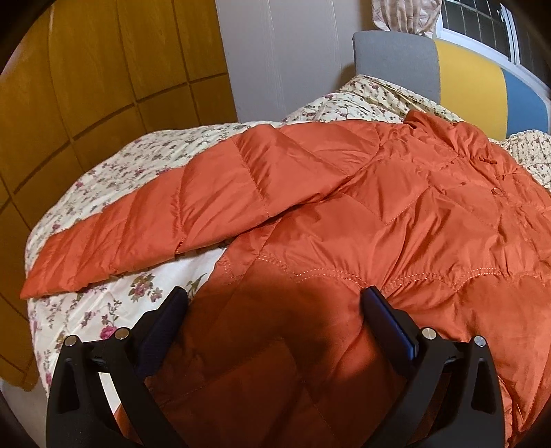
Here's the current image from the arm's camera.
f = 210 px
<question>Which sits in front relative to the camera, the spot at pixel (167,215) or the spot at pixel (313,133)?
(A) the spot at pixel (313,133)
(B) the spot at pixel (167,215)</question>
<answer>B</answer>
<question>Tell which is farther away: the spot at pixel (347,127) or the spot at pixel (307,394).
(A) the spot at pixel (347,127)
(B) the spot at pixel (307,394)</question>
<answer>A</answer>
<question>What distance is there between the spot at pixel (406,303) and the spot at pixel (313,133)?
(A) 18.6 cm
(B) 39.9 cm</question>
<answer>A</answer>
<question>Kindly provide the distance between the spot at pixel (307,394) and the spot at pixel (330,192).
(A) 23.5 cm
(B) 43.7 cm
(C) 6.8 cm
(D) 12.6 cm</question>
<answer>D</answer>
<question>What distance separates the spot at pixel (200,120) from the spot at pixel (167,215)?
(A) 130.2 cm
(B) 82.8 cm</question>
<answer>A</answer>
<question>Of the two, the spot at pixel (406,303) and the spot at pixel (200,120), which one is farther back?
(A) the spot at pixel (406,303)
(B) the spot at pixel (200,120)</question>
<answer>B</answer>
<question>Range to the spot at pixel (330,192)?
(A) 6.8 cm
(B) 14.7 cm
(C) 1.5 cm
(D) 3.1 cm</question>
<answer>B</answer>
